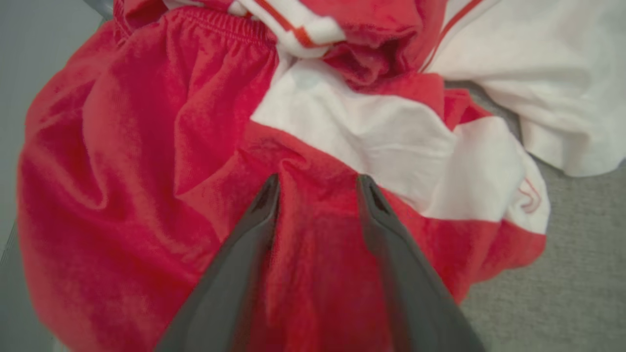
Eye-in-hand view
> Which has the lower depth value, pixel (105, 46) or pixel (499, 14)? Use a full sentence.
Weighing pixel (105, 46) against pixel (499, 14) for camera distance, the nearer is pixel (499, 14).
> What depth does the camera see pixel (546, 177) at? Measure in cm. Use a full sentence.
The camera depth at pixel (546, 177) is 10.0 cm.
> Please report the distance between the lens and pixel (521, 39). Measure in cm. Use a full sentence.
The distance from the camera to pixel (521, 39) is 9.5 cm.
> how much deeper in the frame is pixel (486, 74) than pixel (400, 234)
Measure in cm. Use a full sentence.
The extra depth of pixel (486, 74) over pixel (400, 234) is 2.7 cm.
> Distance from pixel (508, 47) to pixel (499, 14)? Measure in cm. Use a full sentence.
As the crow flies, pixel (499, 14) to pixel (508, 47) is 1.4 cm.
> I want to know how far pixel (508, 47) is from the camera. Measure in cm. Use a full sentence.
The estimated depth of pixel (508, 47) from the camera is 9.7 cm.
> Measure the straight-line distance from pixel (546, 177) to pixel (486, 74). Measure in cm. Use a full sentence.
In the real scene, pixel (546, 177) and pixel (486, 74) are separated by 5.2 cm, point to point.
